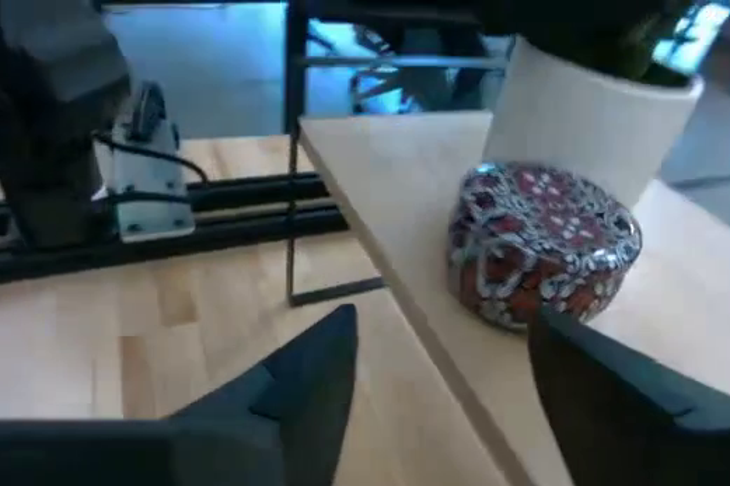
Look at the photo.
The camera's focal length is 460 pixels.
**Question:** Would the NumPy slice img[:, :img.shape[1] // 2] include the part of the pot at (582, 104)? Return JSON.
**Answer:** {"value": "no"}

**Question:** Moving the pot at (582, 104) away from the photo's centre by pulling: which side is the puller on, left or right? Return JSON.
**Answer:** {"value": "right"}

